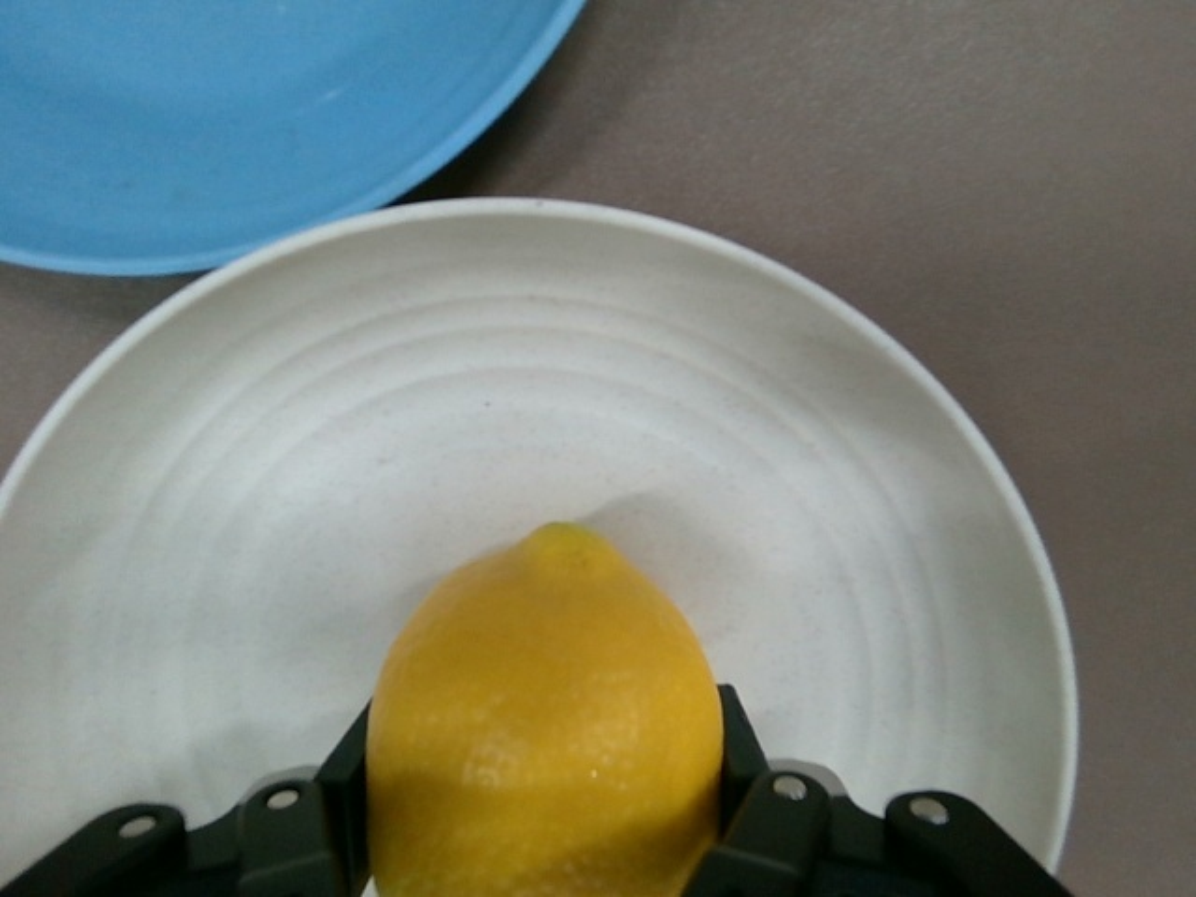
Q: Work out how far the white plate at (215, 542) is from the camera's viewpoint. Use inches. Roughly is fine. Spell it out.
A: six inches
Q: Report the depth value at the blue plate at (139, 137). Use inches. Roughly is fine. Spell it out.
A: six inches
